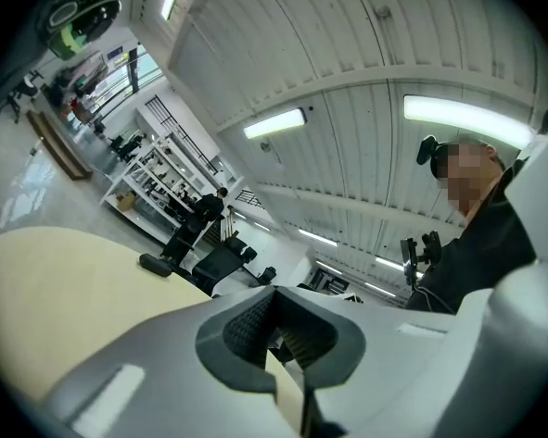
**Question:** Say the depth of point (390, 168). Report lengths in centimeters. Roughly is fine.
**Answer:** 149 centimeters or so.

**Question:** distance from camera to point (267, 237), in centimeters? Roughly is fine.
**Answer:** Roughly 597 centimeters from the viewpoint.

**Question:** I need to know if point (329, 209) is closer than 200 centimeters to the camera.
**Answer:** No

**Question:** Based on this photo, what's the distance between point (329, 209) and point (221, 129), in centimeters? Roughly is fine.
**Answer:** I get 309 centimeters.

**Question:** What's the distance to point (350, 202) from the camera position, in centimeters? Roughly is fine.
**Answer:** It's about 239 centimeters away.

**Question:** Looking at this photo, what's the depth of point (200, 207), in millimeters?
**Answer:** The camera is 2323 millimeters from point (200, 207).

